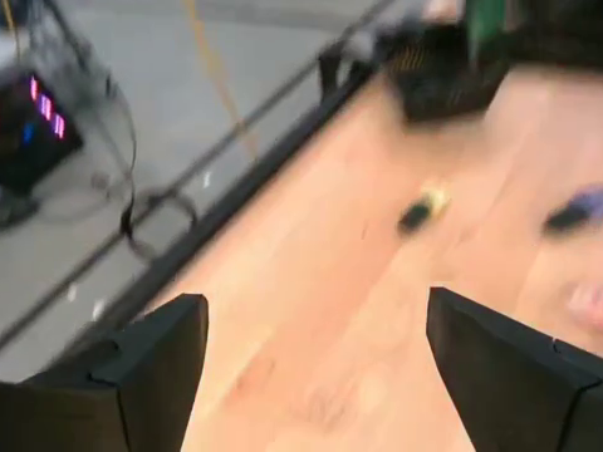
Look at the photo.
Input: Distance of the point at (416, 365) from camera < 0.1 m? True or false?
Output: false
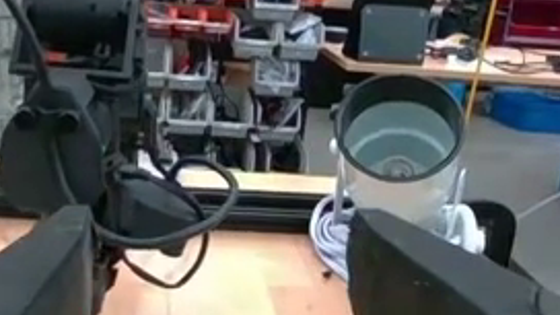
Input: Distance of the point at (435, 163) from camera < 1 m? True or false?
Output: true
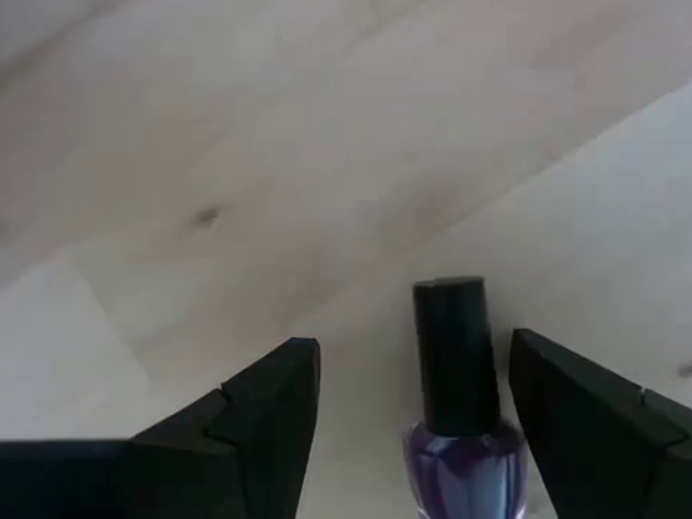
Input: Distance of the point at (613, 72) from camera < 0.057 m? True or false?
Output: false
